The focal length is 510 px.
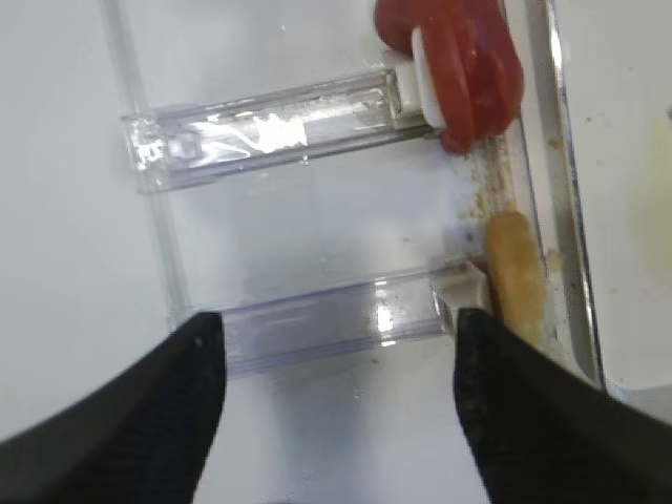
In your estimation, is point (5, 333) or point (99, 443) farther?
point (5, 333)

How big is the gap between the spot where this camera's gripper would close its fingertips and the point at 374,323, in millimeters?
145

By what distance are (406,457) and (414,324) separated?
0.070 metres

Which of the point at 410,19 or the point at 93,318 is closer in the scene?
the point at 410,19

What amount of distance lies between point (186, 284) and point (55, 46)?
13.3 cm

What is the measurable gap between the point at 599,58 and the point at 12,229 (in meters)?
0.300

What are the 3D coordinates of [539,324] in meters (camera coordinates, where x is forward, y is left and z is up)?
(0.172, -0.067, -0.032)

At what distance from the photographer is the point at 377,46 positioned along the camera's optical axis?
0.821 ft

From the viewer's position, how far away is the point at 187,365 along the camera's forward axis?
94 millimetres

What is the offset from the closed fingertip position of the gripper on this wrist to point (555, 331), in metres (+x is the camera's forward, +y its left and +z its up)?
(0.053, -0.073, -0.007)

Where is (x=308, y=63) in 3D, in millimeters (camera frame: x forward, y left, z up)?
(252, 14, 80)

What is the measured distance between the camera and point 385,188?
10.11 inches

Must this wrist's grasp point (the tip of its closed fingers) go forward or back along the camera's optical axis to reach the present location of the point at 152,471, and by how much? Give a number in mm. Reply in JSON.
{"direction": "back", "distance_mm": 43}

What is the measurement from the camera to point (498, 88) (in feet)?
0.652

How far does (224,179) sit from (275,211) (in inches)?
1.20

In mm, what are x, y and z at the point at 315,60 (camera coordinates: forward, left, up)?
(252, 11, 82)

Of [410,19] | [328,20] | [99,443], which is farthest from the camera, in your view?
[328,20]

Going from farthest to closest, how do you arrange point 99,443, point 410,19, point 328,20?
point 328,20 → point 410,19 → point 99,443

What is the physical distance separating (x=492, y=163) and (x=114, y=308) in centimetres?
20.4

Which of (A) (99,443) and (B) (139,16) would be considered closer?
(A) (99,443)

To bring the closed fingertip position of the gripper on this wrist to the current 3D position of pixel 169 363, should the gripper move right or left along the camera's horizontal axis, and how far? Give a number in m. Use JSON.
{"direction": "left", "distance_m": 0.030}

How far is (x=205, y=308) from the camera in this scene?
0.264 metres

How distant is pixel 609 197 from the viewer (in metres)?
0.252

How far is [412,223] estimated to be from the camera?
0.258 m

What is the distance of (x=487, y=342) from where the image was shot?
0.099 m

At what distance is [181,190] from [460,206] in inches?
5.52

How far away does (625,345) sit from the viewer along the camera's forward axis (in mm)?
260
